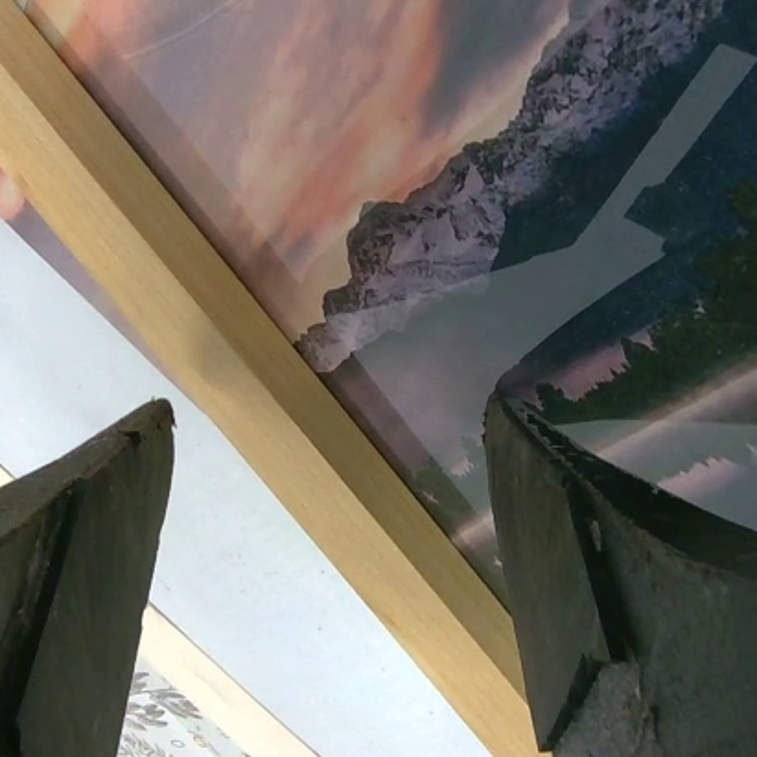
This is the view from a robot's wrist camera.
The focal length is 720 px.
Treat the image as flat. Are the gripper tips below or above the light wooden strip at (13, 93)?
Below
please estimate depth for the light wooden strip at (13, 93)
150 mm
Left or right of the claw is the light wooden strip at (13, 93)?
Left
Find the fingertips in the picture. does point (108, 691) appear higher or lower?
Lower
